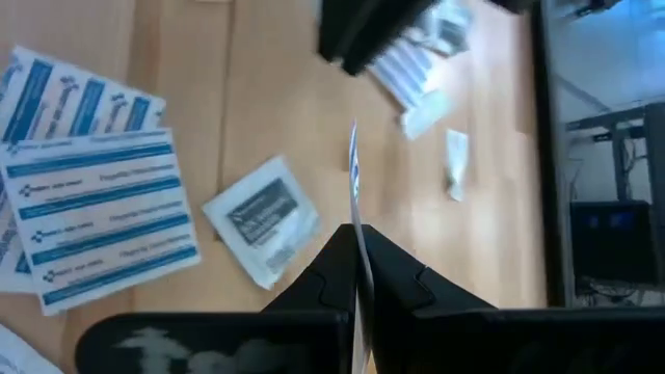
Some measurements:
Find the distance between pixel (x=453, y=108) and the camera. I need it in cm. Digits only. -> 29.5
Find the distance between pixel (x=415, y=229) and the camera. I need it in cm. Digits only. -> 25.2
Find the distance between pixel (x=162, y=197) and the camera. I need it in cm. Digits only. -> 15.4
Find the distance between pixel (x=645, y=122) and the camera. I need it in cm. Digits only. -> 222.8
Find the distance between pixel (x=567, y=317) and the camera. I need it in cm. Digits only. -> 3.5
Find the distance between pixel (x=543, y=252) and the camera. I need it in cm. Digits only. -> 36.9
